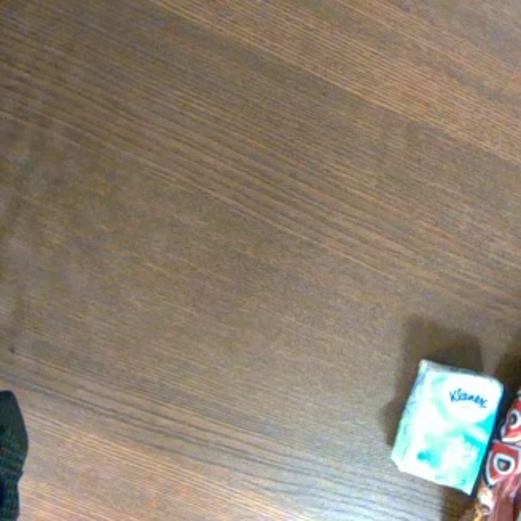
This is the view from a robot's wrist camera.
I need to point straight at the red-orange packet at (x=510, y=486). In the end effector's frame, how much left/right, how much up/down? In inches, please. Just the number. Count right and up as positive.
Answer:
[5.9, -8.9]
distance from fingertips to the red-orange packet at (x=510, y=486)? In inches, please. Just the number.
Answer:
12.4
